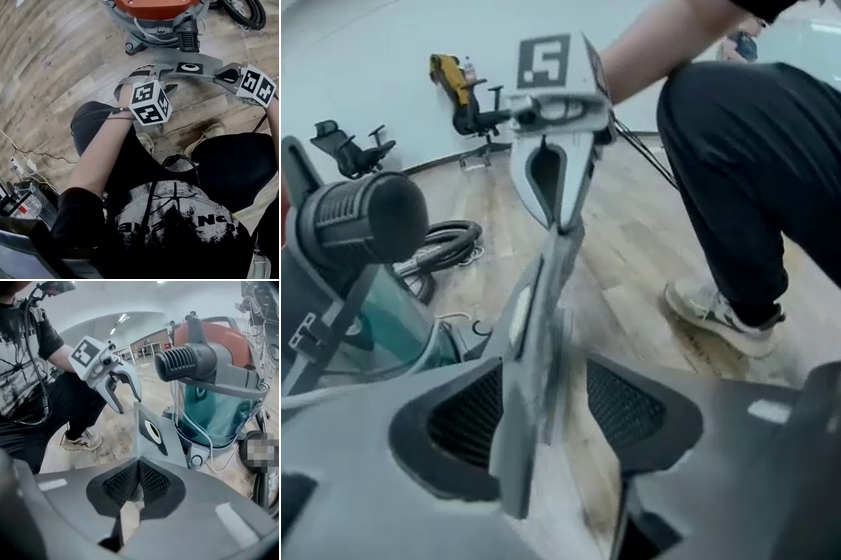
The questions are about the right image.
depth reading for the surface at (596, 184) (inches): 40.5
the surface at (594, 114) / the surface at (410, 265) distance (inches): 23.1
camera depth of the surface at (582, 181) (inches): 6.5
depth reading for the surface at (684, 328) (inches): 16.7
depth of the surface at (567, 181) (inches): 6.6
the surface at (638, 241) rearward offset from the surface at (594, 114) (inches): 20.1
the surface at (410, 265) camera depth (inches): 18.6
